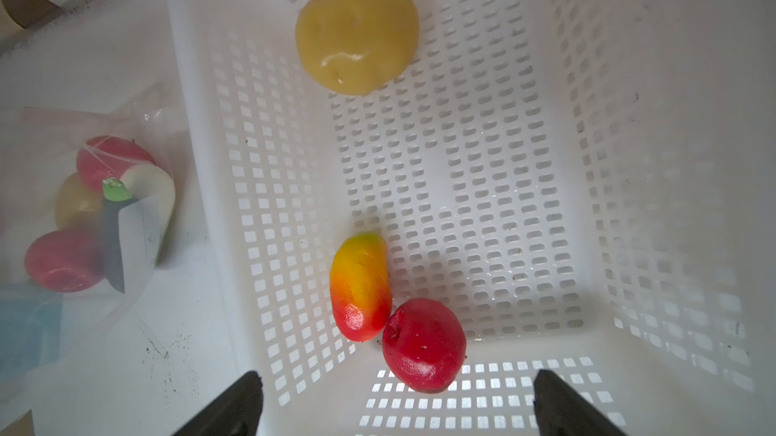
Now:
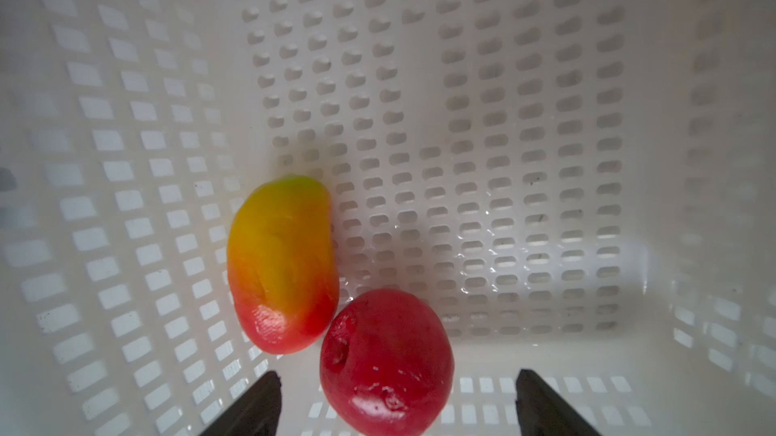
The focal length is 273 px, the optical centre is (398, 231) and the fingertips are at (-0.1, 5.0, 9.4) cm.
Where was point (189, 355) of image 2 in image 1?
[292, 344]
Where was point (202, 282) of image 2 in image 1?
[300, 300]
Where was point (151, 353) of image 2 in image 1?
[275, 338]
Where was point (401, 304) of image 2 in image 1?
[430, 305]
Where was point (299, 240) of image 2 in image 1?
[372, 267]
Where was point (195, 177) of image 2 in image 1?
[302, 237]
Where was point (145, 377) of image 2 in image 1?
[272, 352]
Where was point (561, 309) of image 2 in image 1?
[541, 312]
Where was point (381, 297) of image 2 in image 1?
[418, 301]
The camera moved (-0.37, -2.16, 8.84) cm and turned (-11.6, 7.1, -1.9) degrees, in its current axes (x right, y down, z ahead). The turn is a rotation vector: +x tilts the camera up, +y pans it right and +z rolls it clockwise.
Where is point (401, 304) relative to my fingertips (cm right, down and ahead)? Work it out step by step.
In image 1: (430, 305)
Lens distortion: small
Without the rotation = (430, 305) rotated by (11.6, -7.1, 1.9) degrees = (394, 248)
Disparity in y = 248 - 304 = -56 px
Pixels from centre = 248 - 231 = 17 px
Depth = (focal length * move down - pixels from centre * move ahead) / disparity = (273 * (-2.16) - 17 * 8.84) / (-56) = (-589.68 - 150.28) / (-56) = -739.96 / (-56) = 13.2 cm
Right of the camera ~ 0.1 cm
Down from the camera ~ 3.3 cm
From the fingertips = (right, down, depth) - fingertips = (0.1, 3.3, 13.2) - (-0.1, 5.0, 9.4) = (0.2, -1.7, 3.8) cm
Is that point where the fingertips would close? no
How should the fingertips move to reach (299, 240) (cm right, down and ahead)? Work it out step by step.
In image 1: (372, 267)
Lens distortion: small
Without the rotation = (372, 267) rotated by (11.6, -7.1, 1.9) degrees = (337, 210)
Disparity in x = 337 - 299 = 38 px
Pixels from centre = 337 - 398 = -61 px
Depth = (focal length * move right - pixels from centre * move ahead) / disparity = (273 * (-0.37) - (-61) * 8.84) / 38 = (-101.01 - (-539.24)) / 38 = 438.23 / 38 = 11.5 cm
Right of the camera = (x - centre x) * depth / focal length = (299 - 398) * 11.5 / 273 = -4.2 cm
Down from the camera = (y - centre y) * depth / focal length = (240 - 231) * 11.5 / 273 = 0.4 cm
From the fingertips = (right, down, depth) - fingertips = (-4.2, 0.4, 11.5) - (-0.1, 5.0, 9.4) = (-4.1, -4.6, 2.1) cm
Is that point where the fingertips would close? no
